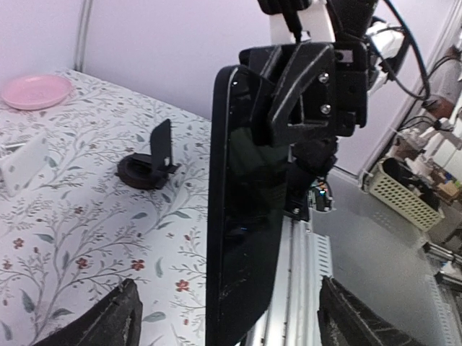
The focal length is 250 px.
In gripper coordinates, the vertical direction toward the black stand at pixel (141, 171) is down.
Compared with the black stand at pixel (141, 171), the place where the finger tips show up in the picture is lower.
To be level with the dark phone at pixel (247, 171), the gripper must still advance 1.3 inches.
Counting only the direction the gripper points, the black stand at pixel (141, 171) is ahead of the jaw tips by 12.0 inches.
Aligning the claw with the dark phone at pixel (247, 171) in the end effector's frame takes 0.3 inches right and 1.6 inches up.
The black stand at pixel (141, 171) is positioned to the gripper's left.
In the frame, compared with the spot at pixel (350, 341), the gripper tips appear higher.
